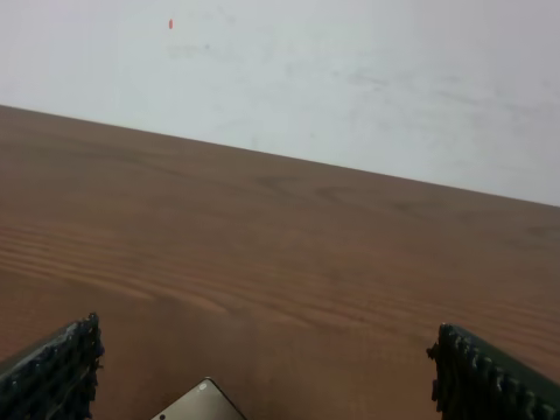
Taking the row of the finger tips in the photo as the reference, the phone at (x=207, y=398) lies below it.
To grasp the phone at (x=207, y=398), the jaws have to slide left.
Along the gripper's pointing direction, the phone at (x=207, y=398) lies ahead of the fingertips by 95 mm.
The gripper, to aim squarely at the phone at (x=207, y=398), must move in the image down.
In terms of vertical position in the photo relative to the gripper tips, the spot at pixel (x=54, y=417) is further down.
